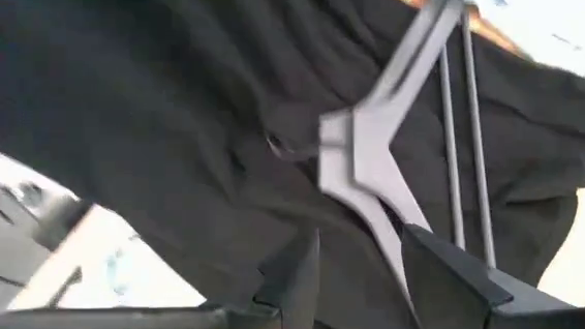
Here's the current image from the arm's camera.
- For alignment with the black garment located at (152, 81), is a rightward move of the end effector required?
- No.
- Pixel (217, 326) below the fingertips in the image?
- Yes.
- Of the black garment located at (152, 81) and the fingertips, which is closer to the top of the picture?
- The black garment located at (152, 81).
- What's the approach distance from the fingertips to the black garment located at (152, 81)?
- 23.8 centimeters.
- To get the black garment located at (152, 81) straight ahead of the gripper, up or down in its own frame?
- Up.
